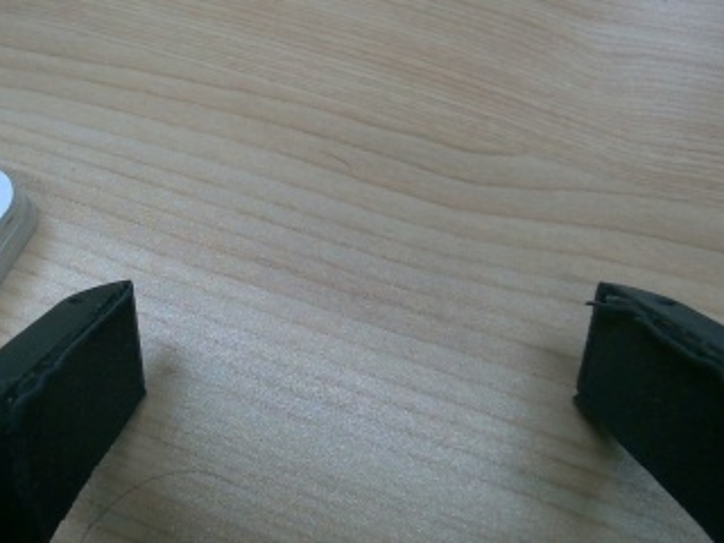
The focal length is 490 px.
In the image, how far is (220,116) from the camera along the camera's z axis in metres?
0.128

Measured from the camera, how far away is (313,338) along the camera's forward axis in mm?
102

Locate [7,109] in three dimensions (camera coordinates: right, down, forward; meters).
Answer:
(-0.097, -0.044, 0.125)

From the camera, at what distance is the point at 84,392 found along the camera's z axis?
0.065 metres

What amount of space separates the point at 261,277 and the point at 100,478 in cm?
5.0

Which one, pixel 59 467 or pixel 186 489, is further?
pixel 186 489

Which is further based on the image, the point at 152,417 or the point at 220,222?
the point at 220,222

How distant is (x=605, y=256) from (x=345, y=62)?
86 mm

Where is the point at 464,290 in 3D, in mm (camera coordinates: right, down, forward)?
(22, 4, 110)

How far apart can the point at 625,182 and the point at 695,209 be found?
0.66 inches

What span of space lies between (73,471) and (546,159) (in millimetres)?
121

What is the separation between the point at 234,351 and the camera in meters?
0.100

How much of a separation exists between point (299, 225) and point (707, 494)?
0.085 meters

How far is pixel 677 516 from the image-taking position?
0.306ft

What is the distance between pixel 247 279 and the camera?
10.7 centimetres

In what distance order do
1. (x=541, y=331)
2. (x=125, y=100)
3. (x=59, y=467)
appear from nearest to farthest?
(x=59, y=467) < (x=541, y=331) < (x=125, y=100)

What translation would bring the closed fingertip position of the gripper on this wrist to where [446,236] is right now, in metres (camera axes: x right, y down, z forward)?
(0.021, -0.015, 0.003)

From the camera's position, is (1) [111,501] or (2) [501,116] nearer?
(1) [111,501]

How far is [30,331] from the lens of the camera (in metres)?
0.064

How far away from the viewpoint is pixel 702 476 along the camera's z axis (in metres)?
0.067

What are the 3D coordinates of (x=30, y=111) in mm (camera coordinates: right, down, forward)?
(-90, -43, 125)

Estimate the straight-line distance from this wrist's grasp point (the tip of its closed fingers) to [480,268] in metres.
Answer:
0.029

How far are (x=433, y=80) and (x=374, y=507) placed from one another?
11.0 centimetres

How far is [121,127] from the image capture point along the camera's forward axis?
12.4 cm

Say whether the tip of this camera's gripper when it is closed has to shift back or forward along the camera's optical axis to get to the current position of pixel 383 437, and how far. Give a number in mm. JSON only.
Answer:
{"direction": "back", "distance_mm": 18}

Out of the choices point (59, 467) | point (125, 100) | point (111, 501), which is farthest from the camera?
point (125, 100)

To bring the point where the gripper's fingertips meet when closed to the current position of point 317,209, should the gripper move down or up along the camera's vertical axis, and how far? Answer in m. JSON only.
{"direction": "up", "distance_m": 0.021}
